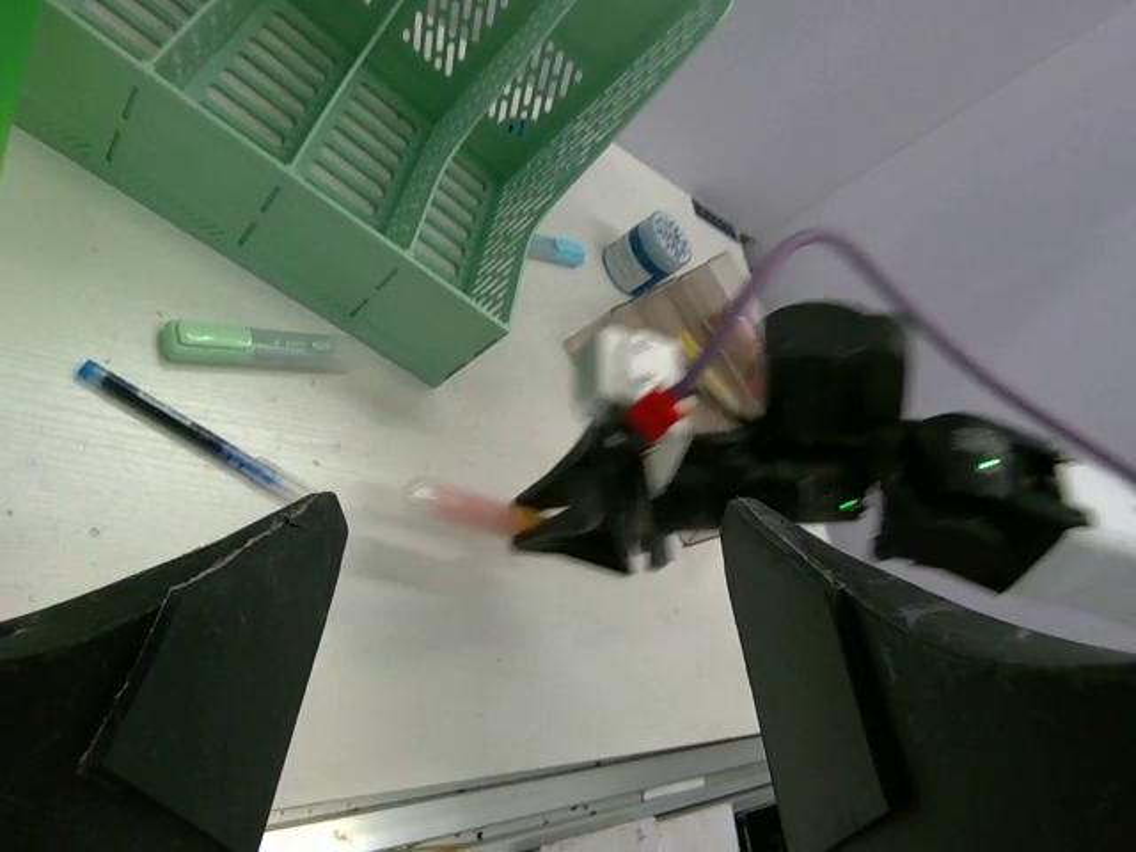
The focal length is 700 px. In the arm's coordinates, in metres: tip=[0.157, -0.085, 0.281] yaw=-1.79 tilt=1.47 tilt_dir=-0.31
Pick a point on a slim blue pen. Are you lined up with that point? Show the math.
Slim blue pen: pixel (267, 474)
Where the gripper would land if it went straight down: (145, 694)
Offset right in the picture ≈ 0.028 m
Offset up in the picture ≈ 0.124 m
Picture right, in the arm's axes = (cos(yaw), sin(yaw)) = (cos(-1.79), sin(-1.79)) = (-0.217, -0.976)
Picture up, in the arm's axes = (-sin(yaw), cos(yaw)) = (0.976, -0.217)
Move = offset right × picture right + offset up × picture up = 0.028 × (-0.217, -0.976) + 0.124 × (0.976, -0.217) = (0.115, -0.054) m
Target = tip + move = (0.157, -0.085) + (0.115, -0.054) = (0.272, -0.139) m
Length of the move = √(0.115² + (-0.054)²) = 0.127 m
Lined up (within 0.02 m)? 0.127 ≥ 0.02, so no
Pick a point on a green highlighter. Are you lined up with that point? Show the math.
Green highlighter: pixel (210, 345)
Where the gripper would land if it went straight down: (145, 694)
Offset right in the picture ≈ -0.025 m (measured parallel to the ground, though from here the point appears right of the landing spot)
Offset up in the picture ≈ 0.184 m
Picture right, in the arm's axes = (cos(yaw), sin(yaw)) = (cos(-1.79), sin(-1.79)) = (-0.217, -0.976)
Picture up, in the arm's axes = (-sin(yaw), cos(yaw)) = (0.976, -0.217)
Move = offset right × picture right + offset up × picture up = -0.025 × (-0.217, -0.976) + 0.184 × (0.976, -0.217) = (0.185, -0.016) m
Target = tip + move = (0.157, -0.085) + (0.185, -0.016) = (0.342, -0.101) m
Length of the move = √(0.185² + (-0.016)²) = 0.186 m
Lined up (within 0.02 m)? 0.186 ≥ 0.02, so no
